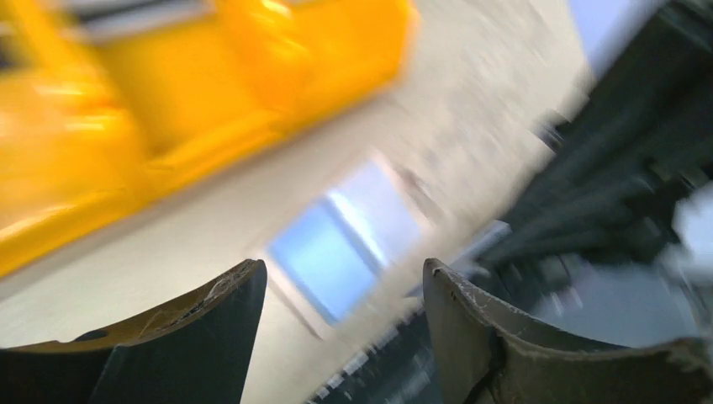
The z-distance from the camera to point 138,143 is 8 inches.
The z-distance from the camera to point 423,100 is 15 inches.
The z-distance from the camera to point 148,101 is 11 inches.
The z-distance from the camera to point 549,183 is 7 inches.
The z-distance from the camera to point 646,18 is 6 inches.
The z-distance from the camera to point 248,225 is 12 inches.
